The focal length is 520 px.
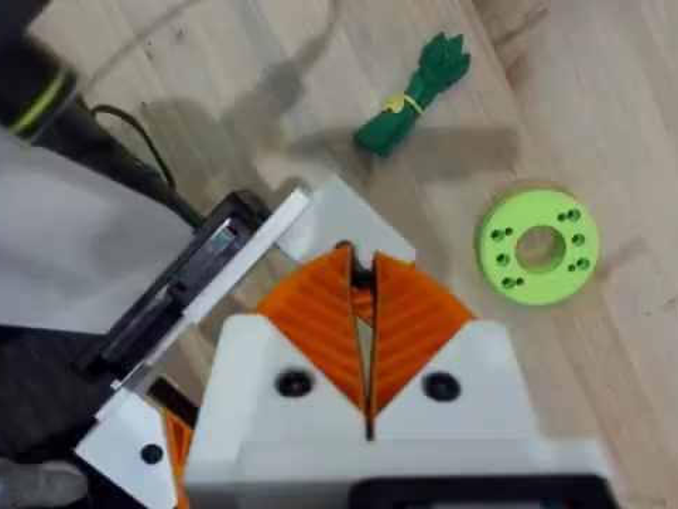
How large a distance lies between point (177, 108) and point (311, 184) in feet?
0.377

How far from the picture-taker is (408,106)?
1.181 ft

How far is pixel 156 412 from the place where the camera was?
0.781ft

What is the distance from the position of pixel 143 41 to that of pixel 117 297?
0.255 m

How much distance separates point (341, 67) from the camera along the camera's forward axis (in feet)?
1.237

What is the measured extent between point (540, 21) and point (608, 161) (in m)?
0.116

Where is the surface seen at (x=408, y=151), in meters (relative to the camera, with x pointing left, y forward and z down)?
(-0.053, 0.388, -0.078)

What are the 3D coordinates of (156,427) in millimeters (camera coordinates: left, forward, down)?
(83, 239, 79)

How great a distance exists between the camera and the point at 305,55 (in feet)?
1.236

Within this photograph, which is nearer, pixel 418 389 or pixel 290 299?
pixel 418 389

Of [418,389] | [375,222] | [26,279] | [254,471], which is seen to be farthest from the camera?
[375,222]

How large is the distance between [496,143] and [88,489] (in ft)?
5.560

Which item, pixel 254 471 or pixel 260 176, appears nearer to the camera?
pixel 254 471

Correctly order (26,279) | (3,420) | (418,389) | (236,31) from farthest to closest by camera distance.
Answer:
(3,420), (236,31), (26,279), (418,389)

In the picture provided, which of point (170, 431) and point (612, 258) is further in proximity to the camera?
point (612, 258)

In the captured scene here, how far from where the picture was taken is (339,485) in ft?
0.345

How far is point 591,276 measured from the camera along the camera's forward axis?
0.404m

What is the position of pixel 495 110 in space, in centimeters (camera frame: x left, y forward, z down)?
(-11.6, 37.9, -10.7)

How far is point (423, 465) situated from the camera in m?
0.106

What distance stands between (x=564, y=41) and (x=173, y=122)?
0.294 m

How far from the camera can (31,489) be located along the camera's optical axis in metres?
1.542

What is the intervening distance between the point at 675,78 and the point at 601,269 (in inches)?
5.93

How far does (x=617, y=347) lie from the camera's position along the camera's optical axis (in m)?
0.416
